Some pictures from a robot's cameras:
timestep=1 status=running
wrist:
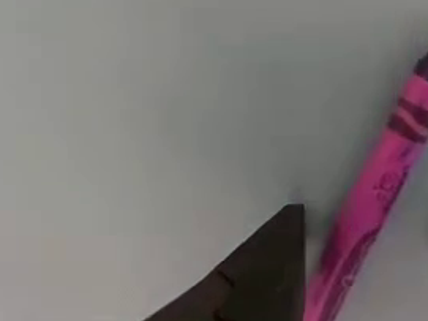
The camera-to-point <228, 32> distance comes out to 10.2 centimeters.
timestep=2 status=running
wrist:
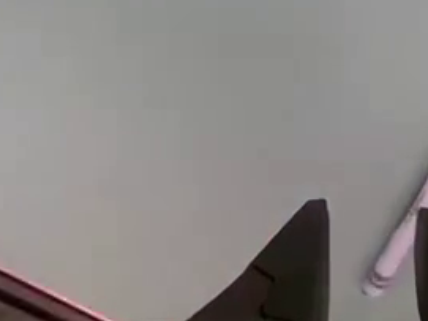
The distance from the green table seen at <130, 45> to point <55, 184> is 6.4 centimeters.
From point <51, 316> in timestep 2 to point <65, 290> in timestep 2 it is 1.1 centimeters.
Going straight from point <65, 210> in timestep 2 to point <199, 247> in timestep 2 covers 5.3 centimeters.
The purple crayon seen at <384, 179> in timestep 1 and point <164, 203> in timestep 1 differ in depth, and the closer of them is the purple crayon seen at <384, 179> in timestep 1.
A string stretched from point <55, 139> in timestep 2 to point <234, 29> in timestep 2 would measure 7.7 centimeters.
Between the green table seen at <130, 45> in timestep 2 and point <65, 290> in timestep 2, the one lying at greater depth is point <65, 290> in timestep 2.
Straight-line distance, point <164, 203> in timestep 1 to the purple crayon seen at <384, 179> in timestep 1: 4.8 centimeters.
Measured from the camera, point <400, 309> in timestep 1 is 11.5 centimeters away.
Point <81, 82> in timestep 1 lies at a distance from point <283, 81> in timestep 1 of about 4.1 centimeters.
